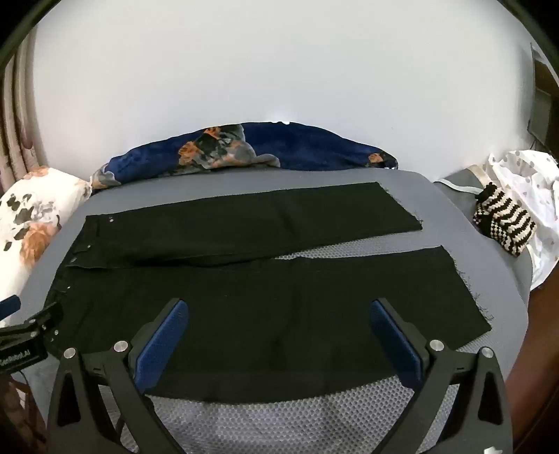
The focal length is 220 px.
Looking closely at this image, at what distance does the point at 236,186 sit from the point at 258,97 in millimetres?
285

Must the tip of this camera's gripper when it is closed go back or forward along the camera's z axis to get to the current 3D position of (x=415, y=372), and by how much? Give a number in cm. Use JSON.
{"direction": "back", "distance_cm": 7.3}

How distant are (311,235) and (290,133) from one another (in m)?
0.336

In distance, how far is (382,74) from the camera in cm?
47.4

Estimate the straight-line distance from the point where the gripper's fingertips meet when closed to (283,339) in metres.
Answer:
0.133

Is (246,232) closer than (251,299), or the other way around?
(251,299)

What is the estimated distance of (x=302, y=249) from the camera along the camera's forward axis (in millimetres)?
342

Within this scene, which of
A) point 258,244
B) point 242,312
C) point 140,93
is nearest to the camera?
point 242,312

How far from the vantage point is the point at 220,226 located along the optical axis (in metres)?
0.383

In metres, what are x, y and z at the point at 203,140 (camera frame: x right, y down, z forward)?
(-0.210, -0.265, 0.533)

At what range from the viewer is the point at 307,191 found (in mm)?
478

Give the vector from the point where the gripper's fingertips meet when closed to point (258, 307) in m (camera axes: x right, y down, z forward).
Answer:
(-0.026, 0.056, 0.137)

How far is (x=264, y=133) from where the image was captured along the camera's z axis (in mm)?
537

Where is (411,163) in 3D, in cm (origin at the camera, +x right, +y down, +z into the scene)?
(50.0, -27.0, 66.2)

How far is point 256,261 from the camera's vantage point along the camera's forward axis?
1.066 feet

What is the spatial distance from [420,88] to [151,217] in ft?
2.942

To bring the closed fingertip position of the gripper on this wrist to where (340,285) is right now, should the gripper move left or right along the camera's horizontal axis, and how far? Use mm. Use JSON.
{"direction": "right", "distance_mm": 86}

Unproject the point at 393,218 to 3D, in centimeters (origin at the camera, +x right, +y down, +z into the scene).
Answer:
(23.8, -3.6, 39.7)

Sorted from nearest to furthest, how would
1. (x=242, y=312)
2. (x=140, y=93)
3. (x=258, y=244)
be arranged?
(x=242, y=312) < (x=258, y=244) < (x=140, y=93)

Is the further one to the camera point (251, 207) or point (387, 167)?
point (387, 167)

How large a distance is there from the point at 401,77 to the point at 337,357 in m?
0.781

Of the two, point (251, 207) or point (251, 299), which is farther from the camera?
point (251, 207)

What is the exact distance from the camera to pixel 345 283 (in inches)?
11.36

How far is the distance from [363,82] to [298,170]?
0.364 meters

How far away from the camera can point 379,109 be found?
548 millimetres

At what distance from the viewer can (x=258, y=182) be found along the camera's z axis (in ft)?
1.715

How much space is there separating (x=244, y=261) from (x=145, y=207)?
306 mm
